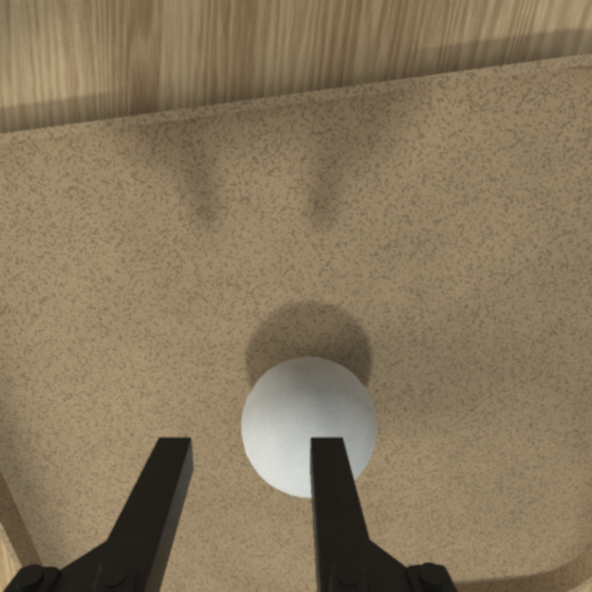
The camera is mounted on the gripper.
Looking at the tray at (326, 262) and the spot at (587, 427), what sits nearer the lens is the tray at (326, 262).
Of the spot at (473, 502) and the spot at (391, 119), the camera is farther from the spot at (473, 502).
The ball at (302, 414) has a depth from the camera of 17.6cm.
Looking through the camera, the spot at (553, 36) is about 17.6cm away.
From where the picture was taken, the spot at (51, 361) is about 22.2cm away.
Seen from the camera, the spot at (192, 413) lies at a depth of 23.4cm.
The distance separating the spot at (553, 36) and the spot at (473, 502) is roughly 22.1cm.
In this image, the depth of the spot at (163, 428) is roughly 23.7cm.
